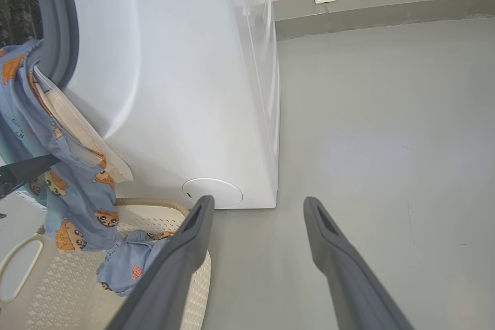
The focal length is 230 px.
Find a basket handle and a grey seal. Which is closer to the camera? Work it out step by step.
Basket handle: pixel (16, 249), depth ≈ 31.4 cm
Grey seal: pixel (60, 41), depth ≈ 21.1 cm
Comparison: 21.1 < 31.4
Closer to the camera: grey seal
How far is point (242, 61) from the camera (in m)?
0.20
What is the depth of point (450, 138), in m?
0.45
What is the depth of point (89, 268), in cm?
40.2
